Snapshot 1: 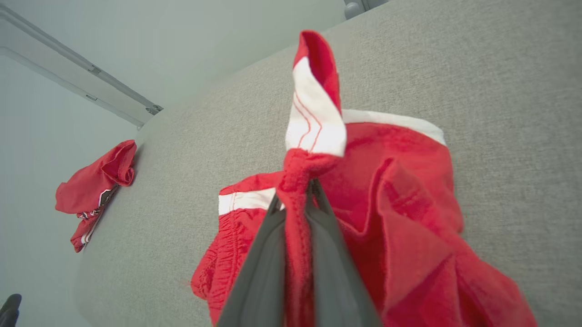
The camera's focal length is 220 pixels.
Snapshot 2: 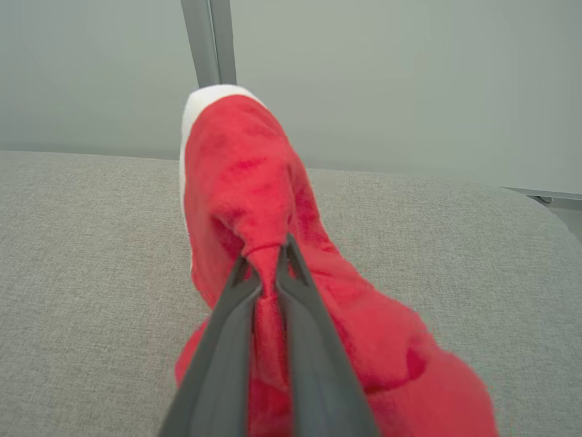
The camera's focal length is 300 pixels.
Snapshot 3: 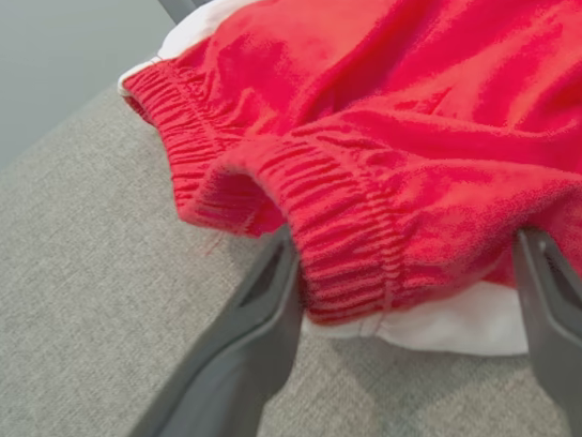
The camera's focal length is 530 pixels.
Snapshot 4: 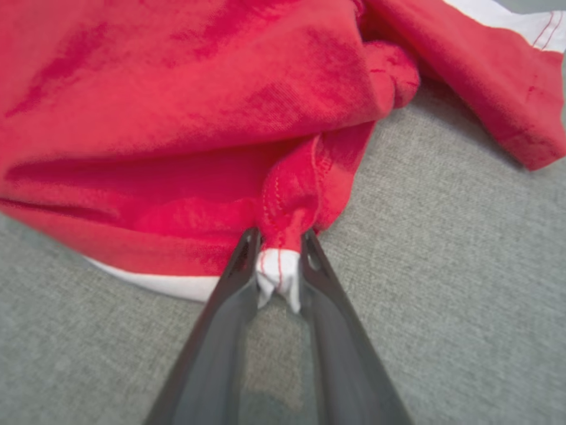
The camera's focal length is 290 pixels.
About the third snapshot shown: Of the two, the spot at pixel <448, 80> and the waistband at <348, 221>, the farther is the spot at pixel <448, 80>.
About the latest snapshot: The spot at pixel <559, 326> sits 3.5 in from the camera.
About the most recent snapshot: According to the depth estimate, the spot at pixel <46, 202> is 3.1 in from the camera.
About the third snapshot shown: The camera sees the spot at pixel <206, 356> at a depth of 3.1 in.
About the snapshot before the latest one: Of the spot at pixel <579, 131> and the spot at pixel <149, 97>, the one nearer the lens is the spot at pixel <579, 131>.
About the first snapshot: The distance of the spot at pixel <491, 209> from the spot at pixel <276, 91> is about 9.8 in.
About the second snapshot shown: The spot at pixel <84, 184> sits 11.1 in from the camera.
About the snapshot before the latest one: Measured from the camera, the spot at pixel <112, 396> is 6.4 in away.
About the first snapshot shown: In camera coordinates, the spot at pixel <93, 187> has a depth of 17.5 in.
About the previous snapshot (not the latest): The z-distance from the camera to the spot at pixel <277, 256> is 3.9 in.
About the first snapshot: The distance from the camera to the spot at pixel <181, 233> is 11.0 in.
